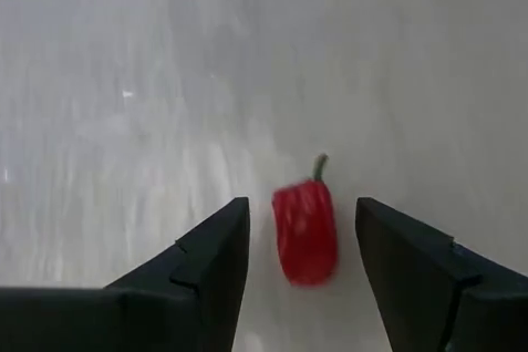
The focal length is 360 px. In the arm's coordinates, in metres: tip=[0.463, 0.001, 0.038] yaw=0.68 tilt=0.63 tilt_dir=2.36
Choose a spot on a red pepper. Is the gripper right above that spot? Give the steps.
Red pepper: pixel (307, 239)
Spot straight below the gripper: (307, 221)
Error right in the image ≈ -0.001 m
Error up in the image ≈ -0.006 m
Image right, in the arm's axes = (cos(yaw), sin(yaw)) = (cos(0.68), sin(0.68)) = (0.778, 0.629)
Image up, in the arm's axes = (-sin(yaw), cos(yaw)) = (-0.629, 0.778)
Move = error right × image right + error up × image up = -0.001 × (0.778, 0.629) + (-0.006) × (-0.629, 0.778) = (0.003, -0.005) m
Goal = tip + move = (0.463, 0.001) + (0.003, -0.005) = (0.466, -0.004) m
Length of the move = √(0.003² + (-0.005)²) = 0.006 m
Lined up (within 0.02 m)? 0.006 < 0.02, so yes
